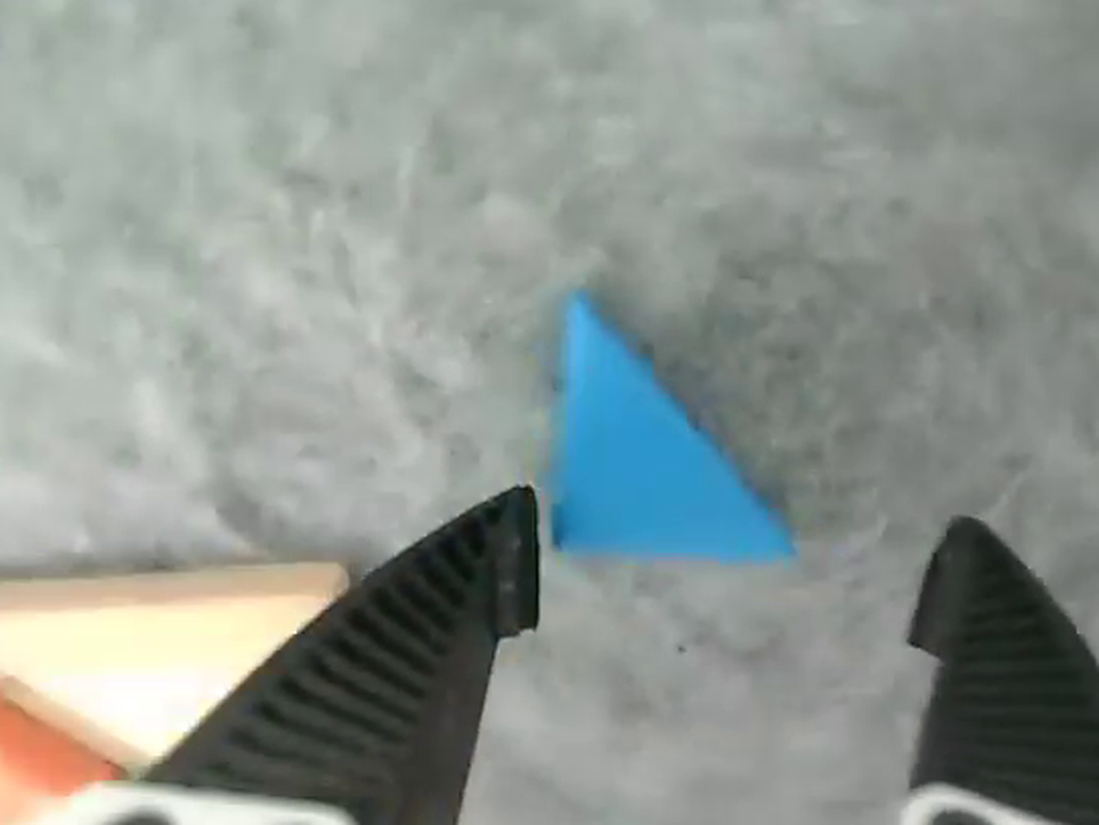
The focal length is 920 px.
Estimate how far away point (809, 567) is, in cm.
14.6
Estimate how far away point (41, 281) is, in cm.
12.8
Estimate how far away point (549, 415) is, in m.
0.135
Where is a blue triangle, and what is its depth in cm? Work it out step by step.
Position in the image: (638, 460)
Edges: (553, 535), (688, 420)
Size in pixels = √((688 − 553)² + (535 − 420)²) = 177 px
Physical size ≈ 2.6 cm
Distance = focal length × physical size / size in pixels = 920 × 2.6 / 177 = 13.5 cm
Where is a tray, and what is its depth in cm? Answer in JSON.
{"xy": [161, 604], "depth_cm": 13.6}
